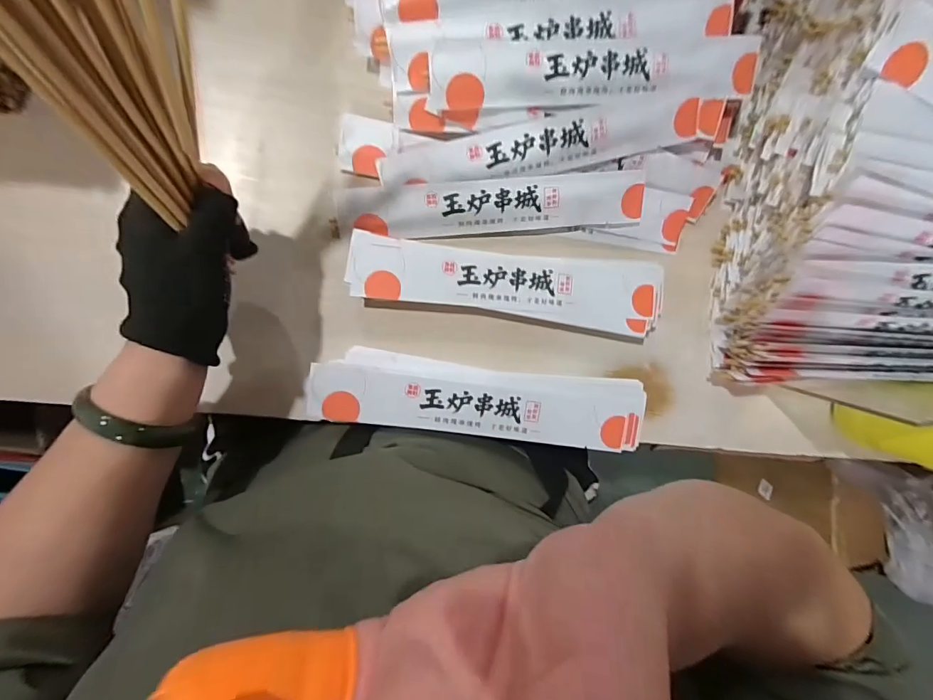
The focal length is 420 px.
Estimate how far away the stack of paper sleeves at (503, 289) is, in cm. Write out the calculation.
Edges: (346, 267), (662, 302)
Actual span ~ 29.3 cm
Span in pixels = sqrt((662 - 346)**2 + (302 - 267)**2) = 318 px
Distance from the camera = focal length * actual span / span in pixels = 420 * 29.3 / 318 = 38.7 cm
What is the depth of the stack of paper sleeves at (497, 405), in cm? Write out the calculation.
Edges: (307, 380), (644, 416)
Actual span ~ 30.9 cm
Span in pixels = sqrt((644 - 307)**2 + (416 - 380)**2) = 339 px
Distance from the camera = focal length * actual span / span in pixels = 420 * 30.9 / 339 = 38.3 cm
